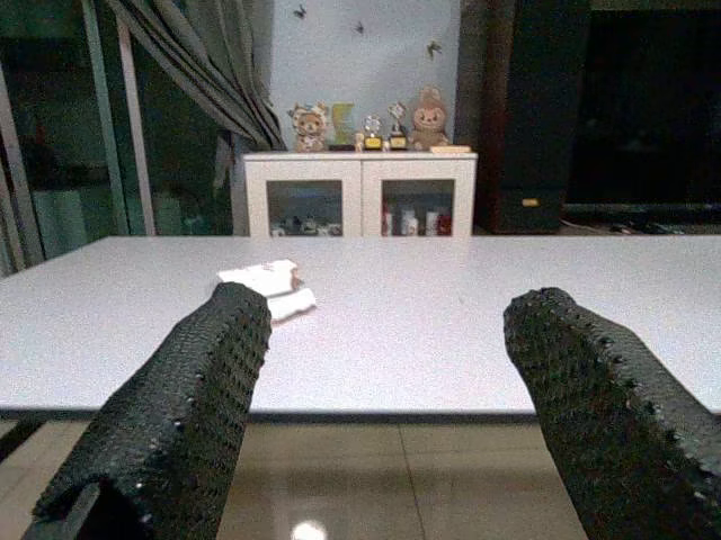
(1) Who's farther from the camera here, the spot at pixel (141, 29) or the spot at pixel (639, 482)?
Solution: the spot at pixel (141, 29)
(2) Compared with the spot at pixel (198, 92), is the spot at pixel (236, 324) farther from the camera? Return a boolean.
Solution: false
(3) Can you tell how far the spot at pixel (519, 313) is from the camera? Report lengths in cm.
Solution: 10.4 cm
